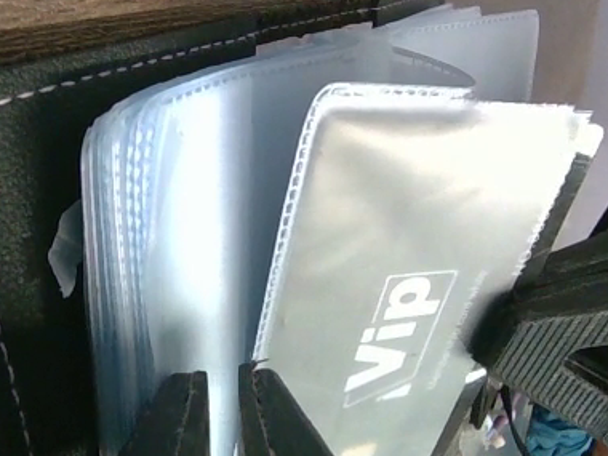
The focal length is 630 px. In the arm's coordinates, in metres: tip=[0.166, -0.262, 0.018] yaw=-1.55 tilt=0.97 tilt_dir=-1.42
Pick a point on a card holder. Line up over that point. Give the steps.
Card holder: pixel (0, 133)
Where the gripper would land: (202, 399)
Offset right in the picture ≈ -0.026 m
Offset up in the picture ≈ 0.048 m
Picture right, in the arm's axes = (cos(yaw), sin(yaw)) = (cos(-1.55), sin(-1.55)) = (0.021, -1.000)
Picture up, in the arm's axes = (-sin(yaw), cos(yaw)) = (1.000, 0.021)
Move = offset right * picture right + offset up * picture up = -0.026 * (0.021, -1.000) + 0.048 * (1.000, 0.021) = (0.047, 0.027) m
Target = tip + move = (0.166, -0.262) + (0.047, 0.027) = (0.213, -0.235) m
Length of the move = sqrt(0.047^2 + 0.027^2) = 0.054 m
Lined up before moving (within 0.02 m)? 0.054 >= 0.02, so no
